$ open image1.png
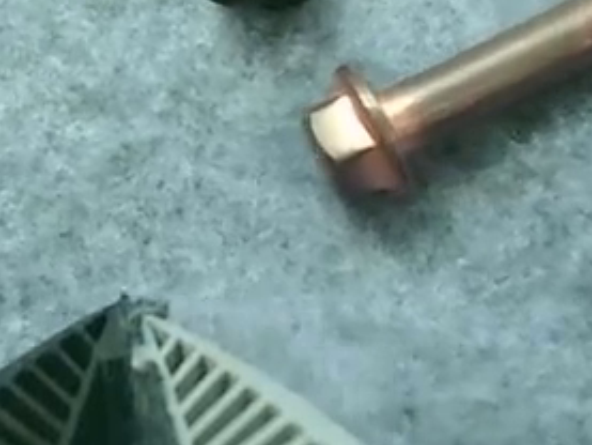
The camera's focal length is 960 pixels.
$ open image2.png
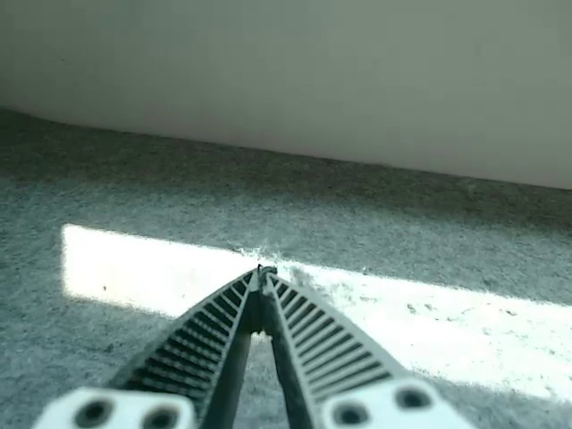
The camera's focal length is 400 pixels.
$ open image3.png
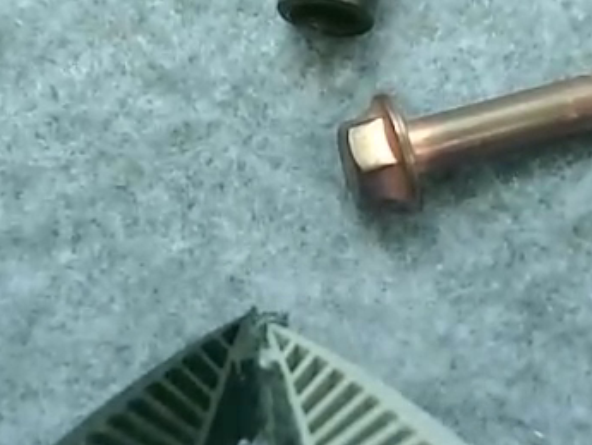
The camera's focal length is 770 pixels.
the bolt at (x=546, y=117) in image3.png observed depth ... 132 millimeters
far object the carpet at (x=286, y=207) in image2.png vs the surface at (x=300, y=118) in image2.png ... the surface at (x=300, y=118) in image2.png
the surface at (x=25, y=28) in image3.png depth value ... 148 millimeters
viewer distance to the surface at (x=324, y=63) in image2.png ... 417 millimeters
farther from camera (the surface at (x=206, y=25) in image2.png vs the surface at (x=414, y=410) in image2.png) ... the surface at (x=206, y=25) in image2.png
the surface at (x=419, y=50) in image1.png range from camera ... 146 millimeters
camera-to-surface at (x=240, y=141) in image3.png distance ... 144 millimeters
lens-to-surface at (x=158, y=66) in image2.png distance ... 449 millimeters
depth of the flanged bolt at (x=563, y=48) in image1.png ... 135 millimeters
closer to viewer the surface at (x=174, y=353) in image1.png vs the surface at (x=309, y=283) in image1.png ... the surface at (x=174, y=353) in image1.png
